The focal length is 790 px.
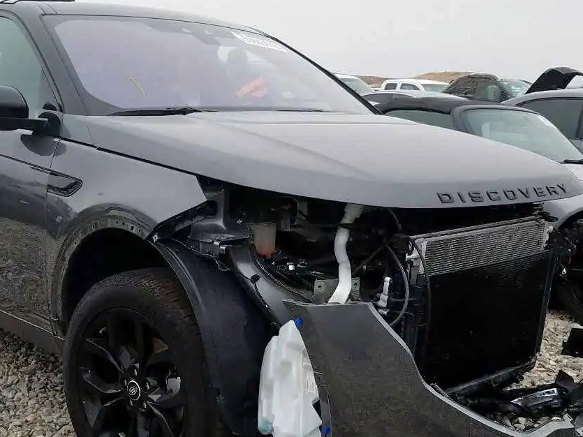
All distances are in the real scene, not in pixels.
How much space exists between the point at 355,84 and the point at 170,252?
5.03 meters

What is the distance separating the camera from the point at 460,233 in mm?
2425

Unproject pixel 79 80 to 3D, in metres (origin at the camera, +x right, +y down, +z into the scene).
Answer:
(-0.81, -0.52, 2.99)

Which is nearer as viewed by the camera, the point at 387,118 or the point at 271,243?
the point at 271,243

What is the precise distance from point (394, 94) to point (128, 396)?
4572 millimetres

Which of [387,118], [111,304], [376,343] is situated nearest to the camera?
[376,343]

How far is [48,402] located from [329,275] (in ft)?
5.65

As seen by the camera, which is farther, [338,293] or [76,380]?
[76,380]

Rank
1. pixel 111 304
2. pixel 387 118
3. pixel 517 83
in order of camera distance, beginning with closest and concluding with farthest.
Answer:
pixel 111 304, pixel 387 118, pixel 517 83

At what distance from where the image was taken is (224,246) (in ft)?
7.84

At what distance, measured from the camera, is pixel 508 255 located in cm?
260

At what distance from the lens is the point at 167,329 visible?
2436 mm

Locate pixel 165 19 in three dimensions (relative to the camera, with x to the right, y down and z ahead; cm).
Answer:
(-59, -92, 367)

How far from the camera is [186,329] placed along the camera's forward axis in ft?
7.86

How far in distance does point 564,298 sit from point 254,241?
10.4 feet

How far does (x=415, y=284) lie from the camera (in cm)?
233

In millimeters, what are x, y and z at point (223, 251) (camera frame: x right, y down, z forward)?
(-209, 102, 2391)

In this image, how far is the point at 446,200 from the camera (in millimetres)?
2321

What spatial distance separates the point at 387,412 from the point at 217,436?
1.85 ft

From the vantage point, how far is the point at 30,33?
3215mm

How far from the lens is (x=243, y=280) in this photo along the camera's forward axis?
239 centimetres

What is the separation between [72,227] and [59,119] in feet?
1.40

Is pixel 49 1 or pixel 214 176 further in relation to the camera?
pixel 49 1
